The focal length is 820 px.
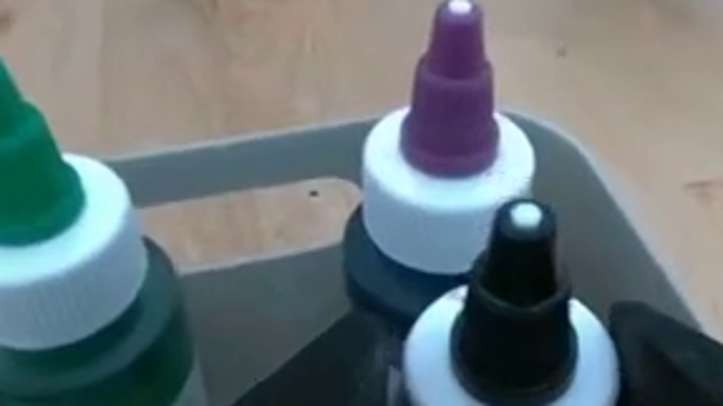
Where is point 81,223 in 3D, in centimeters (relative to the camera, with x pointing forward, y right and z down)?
(11.7, -3.9, 0.3)

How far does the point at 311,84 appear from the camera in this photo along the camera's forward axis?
1.022 ft

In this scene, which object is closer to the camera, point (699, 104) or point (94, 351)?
point (94, 351)

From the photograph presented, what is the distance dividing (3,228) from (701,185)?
222mm

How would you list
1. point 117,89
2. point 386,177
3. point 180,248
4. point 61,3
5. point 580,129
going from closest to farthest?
point 386,177
point 180,248
point 580,129
point 117,89
point 61,3

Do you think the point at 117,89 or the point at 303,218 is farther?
the point at 117,89

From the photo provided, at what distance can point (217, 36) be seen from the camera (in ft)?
1.102

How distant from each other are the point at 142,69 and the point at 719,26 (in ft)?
0.780

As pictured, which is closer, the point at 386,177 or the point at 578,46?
the point at 386,177

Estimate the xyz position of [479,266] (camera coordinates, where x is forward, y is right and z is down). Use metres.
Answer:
(0.088, 0.013, 0.007)

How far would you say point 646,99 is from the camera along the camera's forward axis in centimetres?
30.1

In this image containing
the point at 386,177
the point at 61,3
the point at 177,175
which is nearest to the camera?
the point at 386,177

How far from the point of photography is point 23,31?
13.40 inches

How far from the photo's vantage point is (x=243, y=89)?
0.309m

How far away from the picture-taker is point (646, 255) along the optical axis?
13.4 centimetres

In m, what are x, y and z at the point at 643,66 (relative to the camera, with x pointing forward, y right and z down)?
(0.317, 0.112, -0.054)

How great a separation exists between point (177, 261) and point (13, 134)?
14.3 centimetres

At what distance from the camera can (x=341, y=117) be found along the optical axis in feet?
0.972

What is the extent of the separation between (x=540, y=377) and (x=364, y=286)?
1.76 inches

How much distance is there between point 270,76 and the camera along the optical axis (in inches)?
12.45

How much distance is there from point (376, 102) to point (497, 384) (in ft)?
0.725

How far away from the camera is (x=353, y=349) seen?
8.9cm

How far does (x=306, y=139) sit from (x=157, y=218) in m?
0.114
